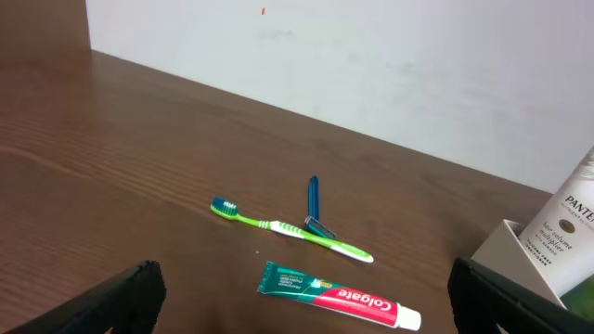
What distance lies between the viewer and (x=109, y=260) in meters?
0.256

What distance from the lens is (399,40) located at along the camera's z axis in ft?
1.697

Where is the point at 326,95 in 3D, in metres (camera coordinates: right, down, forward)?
(0.053, -0.143, 0.590)

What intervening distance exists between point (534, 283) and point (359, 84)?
0.417 meters

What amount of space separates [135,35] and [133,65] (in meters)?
0.058

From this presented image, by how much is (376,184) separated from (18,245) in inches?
16.46

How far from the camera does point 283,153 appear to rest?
0.474 meters

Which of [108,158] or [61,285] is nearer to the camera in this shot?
[61,285]

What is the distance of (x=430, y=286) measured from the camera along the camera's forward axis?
0.322 m

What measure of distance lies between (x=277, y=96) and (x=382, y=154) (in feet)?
0.783

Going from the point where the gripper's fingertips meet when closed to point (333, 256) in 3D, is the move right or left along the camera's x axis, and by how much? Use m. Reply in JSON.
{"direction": "right", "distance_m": 0.038}

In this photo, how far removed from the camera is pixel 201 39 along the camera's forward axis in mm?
582

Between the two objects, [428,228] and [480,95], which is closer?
[428,228]

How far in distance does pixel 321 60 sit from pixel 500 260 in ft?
1.392

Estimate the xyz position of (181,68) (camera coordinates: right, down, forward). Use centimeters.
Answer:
(-24.2, -20.6, 61.8)

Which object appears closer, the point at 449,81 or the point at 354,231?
the point at 354,231

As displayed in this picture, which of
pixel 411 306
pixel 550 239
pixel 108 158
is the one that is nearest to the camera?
pixel 550 239

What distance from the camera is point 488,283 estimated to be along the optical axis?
0.075 metres

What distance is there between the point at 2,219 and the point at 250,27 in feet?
1.494

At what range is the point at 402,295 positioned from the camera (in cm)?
30.2

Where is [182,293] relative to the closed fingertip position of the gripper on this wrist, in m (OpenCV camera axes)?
(-0.095, 0.070, 0.152)

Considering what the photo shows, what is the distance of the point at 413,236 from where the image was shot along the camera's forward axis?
1.263ft

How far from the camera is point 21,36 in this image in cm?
51.1

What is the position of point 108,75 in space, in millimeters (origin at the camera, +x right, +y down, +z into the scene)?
(-351, -170, 549)

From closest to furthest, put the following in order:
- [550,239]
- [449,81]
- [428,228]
[550,239] → [428,228] → [449,81]

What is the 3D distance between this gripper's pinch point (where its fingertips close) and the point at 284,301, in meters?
0.189

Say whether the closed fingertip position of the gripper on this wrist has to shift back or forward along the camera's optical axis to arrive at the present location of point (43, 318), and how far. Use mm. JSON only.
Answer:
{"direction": "back", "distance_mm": 35}
